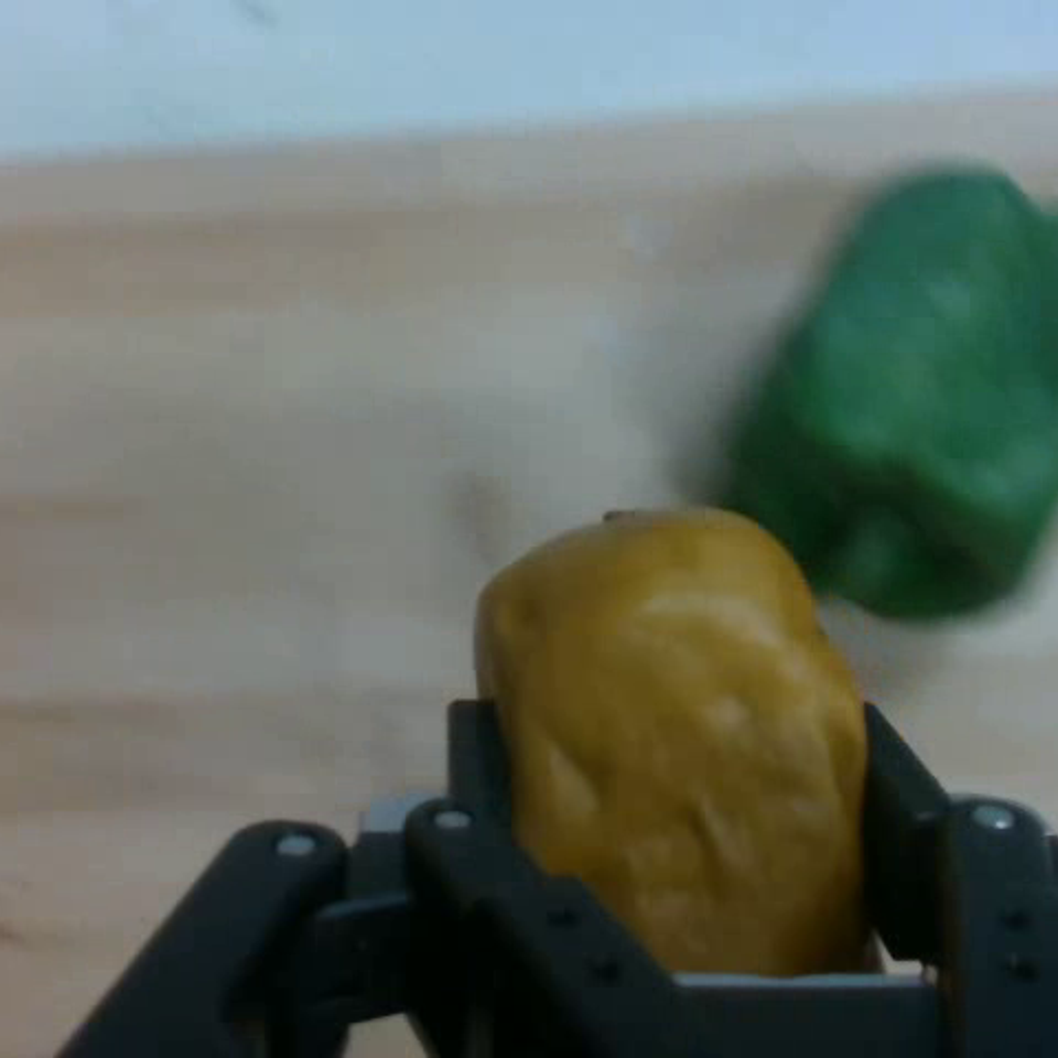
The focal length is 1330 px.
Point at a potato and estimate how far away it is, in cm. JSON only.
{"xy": [682, 735], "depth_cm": 15.2}
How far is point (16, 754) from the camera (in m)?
0.303
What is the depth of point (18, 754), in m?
0.303
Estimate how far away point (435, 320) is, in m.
0.326
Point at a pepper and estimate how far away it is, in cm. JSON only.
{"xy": [937, 395], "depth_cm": 25.1}
